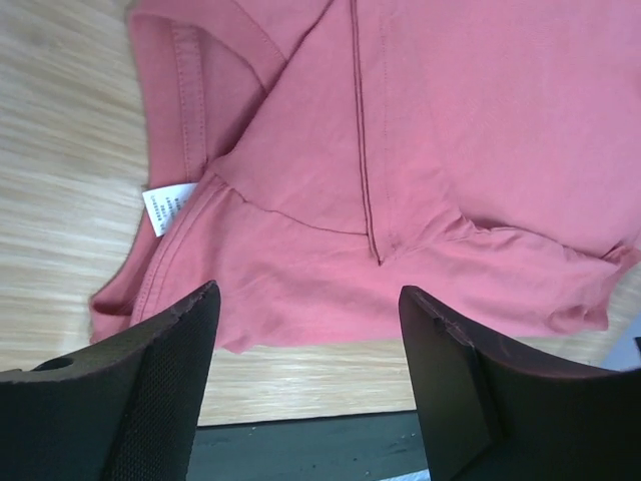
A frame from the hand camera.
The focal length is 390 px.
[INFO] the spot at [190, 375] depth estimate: 11.2cm.
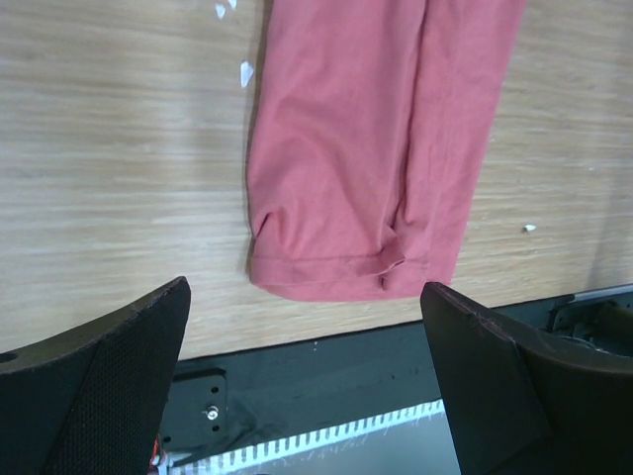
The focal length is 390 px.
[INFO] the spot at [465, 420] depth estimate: 10.8cm.
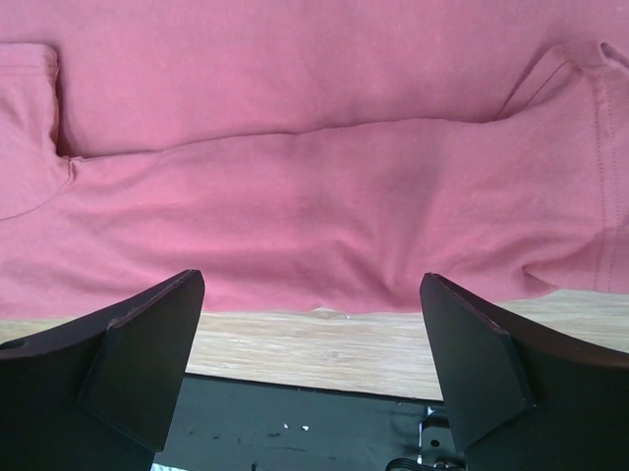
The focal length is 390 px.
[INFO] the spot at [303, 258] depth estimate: 27.1cm.
